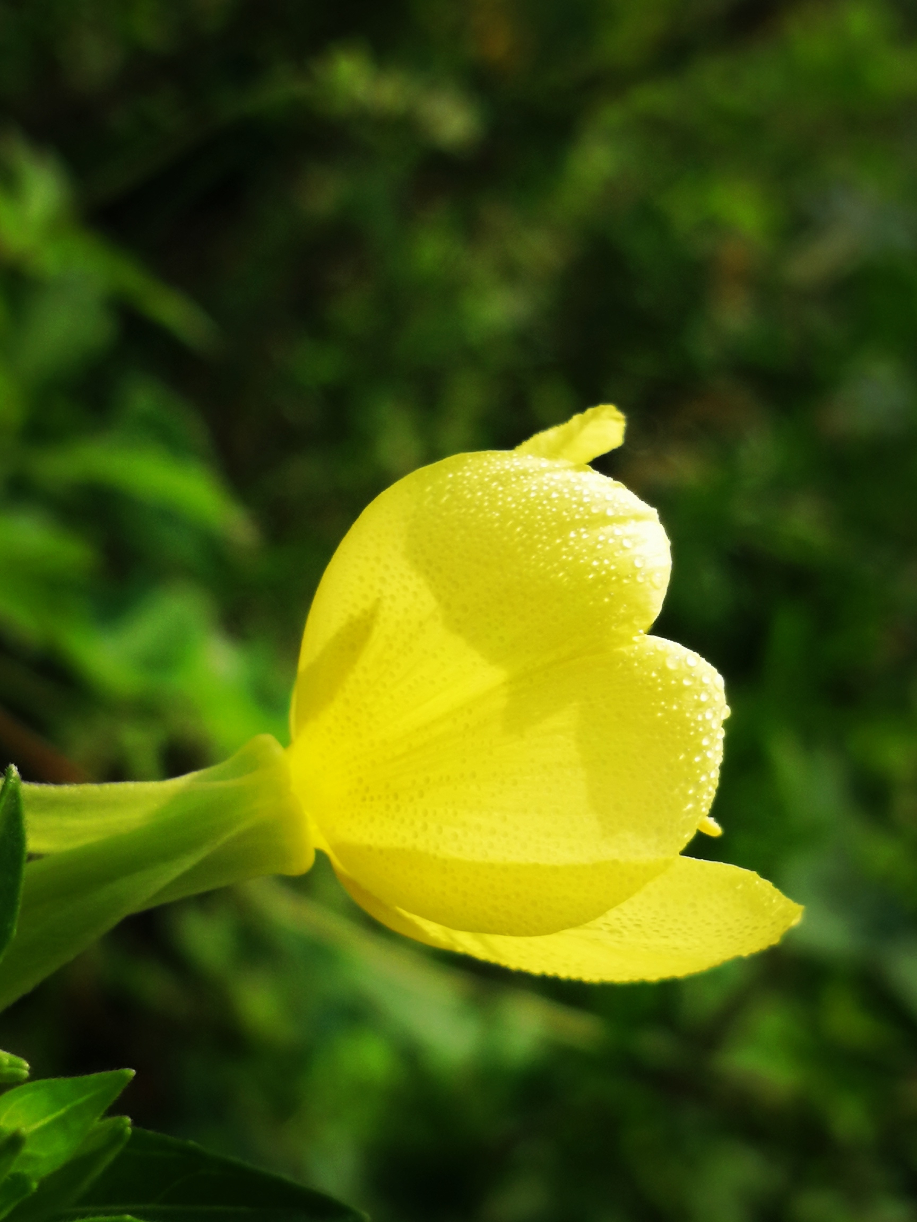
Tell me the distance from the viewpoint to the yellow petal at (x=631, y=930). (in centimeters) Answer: 8.5 centimeters
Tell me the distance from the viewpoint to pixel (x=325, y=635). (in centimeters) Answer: 8.9 centimeters
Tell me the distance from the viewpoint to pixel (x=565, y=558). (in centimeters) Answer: 8.4 centimeters
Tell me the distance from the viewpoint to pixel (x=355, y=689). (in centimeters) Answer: 8.8 centimeters
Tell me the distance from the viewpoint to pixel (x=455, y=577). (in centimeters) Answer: 8.5 centimeters
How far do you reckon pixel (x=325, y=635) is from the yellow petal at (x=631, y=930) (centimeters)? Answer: 2.2 centimeters
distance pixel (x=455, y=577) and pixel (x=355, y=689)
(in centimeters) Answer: 0.8 centimeters
